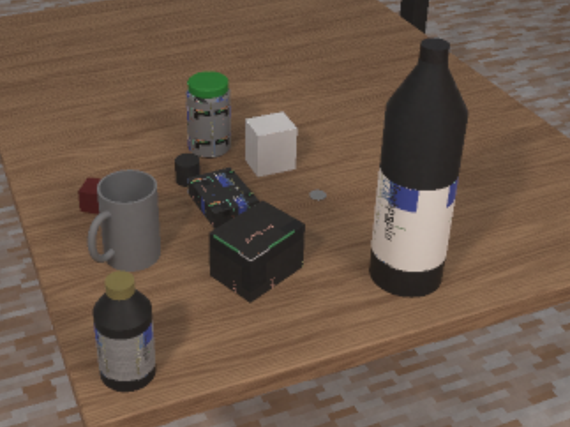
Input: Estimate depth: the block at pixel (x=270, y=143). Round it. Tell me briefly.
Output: I'd say 124 centimetres.
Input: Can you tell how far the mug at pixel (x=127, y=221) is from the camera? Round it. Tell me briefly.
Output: The camera is 104 centimetres from the mug at pixel (x=127, y=221).
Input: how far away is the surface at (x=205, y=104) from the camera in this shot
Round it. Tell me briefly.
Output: It's about 124 centimetres away.
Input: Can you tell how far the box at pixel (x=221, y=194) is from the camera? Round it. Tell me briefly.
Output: 118 centimetres or so.
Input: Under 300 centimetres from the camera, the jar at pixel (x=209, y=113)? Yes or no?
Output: Yes
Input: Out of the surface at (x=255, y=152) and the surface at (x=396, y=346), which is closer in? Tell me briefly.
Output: The surface at (x=396, y=346).
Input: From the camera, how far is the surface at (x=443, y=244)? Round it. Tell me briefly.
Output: 105 centimetres, roughly.
